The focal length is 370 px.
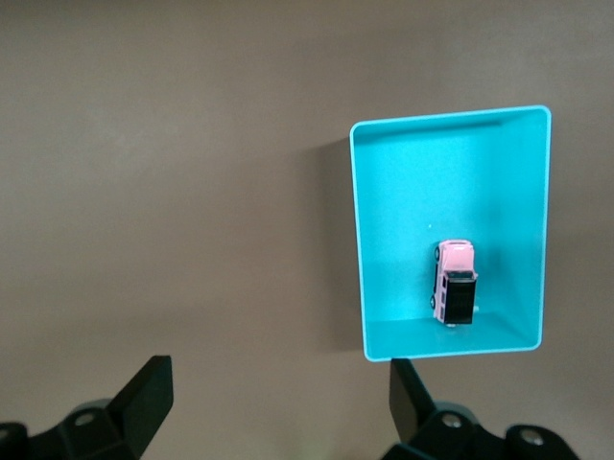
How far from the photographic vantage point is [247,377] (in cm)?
63.7

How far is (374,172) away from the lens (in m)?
0.555

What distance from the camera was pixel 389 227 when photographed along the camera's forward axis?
0.574m

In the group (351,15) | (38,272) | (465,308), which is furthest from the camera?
(38,272)

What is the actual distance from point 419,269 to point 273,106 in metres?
0.335

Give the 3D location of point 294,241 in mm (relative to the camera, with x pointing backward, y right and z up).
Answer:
(-581, -24, -15)

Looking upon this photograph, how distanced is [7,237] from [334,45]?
591mm

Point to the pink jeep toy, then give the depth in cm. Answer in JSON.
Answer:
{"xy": [455, 280], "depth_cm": 54.1}

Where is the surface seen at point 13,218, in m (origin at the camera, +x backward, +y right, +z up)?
(-0.584, -0.469, 0.020)

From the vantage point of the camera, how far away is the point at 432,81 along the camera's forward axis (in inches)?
20.66

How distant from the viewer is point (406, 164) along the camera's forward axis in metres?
0.551

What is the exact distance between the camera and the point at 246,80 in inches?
20.88

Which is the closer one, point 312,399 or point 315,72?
point 315,72

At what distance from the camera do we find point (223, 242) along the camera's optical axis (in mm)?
585

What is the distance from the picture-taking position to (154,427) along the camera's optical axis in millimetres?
132

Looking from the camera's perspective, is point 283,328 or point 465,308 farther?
point 283,328

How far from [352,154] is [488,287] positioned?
1.045ft

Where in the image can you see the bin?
(362, 239)

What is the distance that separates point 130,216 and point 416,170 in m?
0.446
